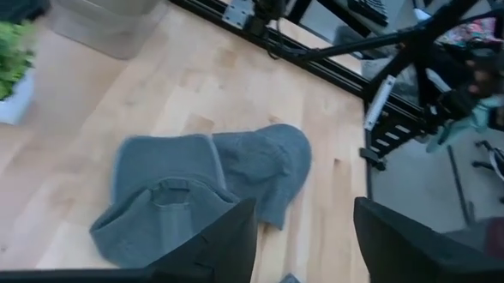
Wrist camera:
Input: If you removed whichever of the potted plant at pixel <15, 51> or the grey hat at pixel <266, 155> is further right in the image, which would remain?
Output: the potted plant
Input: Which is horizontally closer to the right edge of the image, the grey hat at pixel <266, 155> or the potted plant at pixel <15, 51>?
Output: the grey hat
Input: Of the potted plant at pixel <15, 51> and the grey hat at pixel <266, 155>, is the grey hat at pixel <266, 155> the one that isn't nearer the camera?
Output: yes
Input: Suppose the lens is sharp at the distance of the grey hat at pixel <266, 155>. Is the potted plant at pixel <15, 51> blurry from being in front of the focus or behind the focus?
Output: in front of the focus
